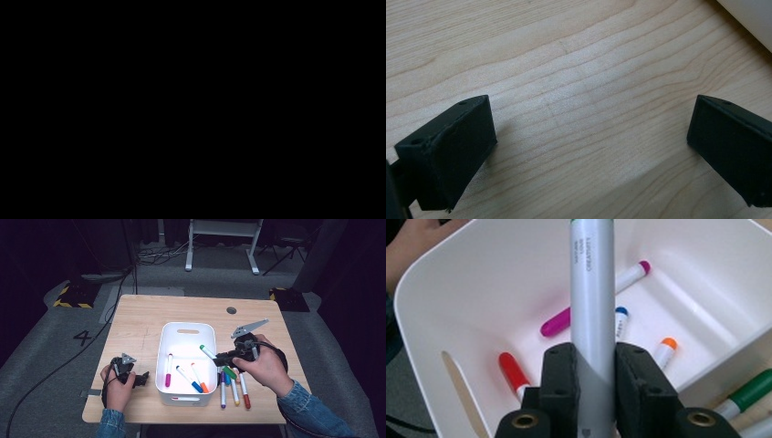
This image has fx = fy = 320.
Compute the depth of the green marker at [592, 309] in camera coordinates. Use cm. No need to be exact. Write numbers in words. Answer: nine centimetres
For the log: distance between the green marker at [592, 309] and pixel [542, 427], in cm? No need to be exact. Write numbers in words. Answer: four centimetres
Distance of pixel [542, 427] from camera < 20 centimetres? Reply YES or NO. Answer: YES
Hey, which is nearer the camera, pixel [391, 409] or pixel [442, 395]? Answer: pixel [442, 395]
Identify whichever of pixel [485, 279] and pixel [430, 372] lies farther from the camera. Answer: pixel [485, 279]
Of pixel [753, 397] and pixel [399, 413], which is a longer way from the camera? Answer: pixel [399, 413]
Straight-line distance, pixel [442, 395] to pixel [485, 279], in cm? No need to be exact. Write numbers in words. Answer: eleven centimetres
